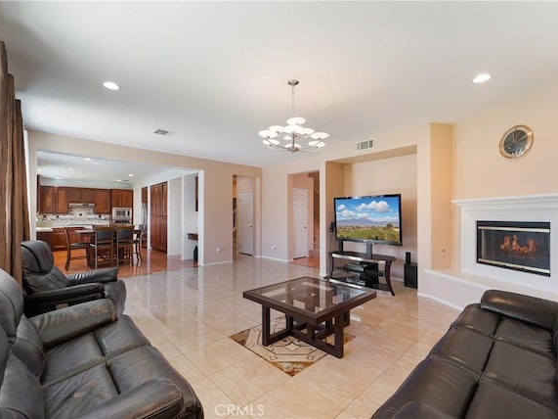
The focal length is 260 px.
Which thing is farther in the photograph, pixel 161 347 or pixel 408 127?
pixel 408 127

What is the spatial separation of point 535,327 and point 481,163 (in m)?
2.39

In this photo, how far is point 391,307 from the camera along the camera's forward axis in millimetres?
3388

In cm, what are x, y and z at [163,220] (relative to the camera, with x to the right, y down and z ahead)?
(-348, 34, 807)

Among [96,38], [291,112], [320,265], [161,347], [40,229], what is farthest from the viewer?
[40,229]

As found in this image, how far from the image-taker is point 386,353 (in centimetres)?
231

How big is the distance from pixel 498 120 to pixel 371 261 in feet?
8.52

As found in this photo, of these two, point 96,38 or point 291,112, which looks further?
point 291,112

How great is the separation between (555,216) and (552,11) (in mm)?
2055

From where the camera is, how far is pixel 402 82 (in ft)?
8.71

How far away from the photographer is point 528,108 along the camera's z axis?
2.96 m

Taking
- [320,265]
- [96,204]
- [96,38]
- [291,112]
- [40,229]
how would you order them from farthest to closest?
1. [96,204]
2. [40,229]
3. [320,265]
4. [291,112]
5. [96,38]

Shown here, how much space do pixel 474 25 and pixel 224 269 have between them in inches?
211

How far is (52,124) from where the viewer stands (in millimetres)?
3952

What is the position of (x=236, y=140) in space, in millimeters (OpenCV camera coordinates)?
(-746, -1234, 4731)

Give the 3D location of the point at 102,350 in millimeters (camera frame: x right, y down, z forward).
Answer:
(-1081, 864, 1640)

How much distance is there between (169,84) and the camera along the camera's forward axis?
2.73m

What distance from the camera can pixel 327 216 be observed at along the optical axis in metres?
5.23

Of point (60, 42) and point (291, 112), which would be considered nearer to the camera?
point (60, 42)

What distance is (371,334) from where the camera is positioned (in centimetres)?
267

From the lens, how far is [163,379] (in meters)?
1.09

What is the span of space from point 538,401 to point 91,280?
373 centimetres

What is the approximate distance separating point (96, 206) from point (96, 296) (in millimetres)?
8719
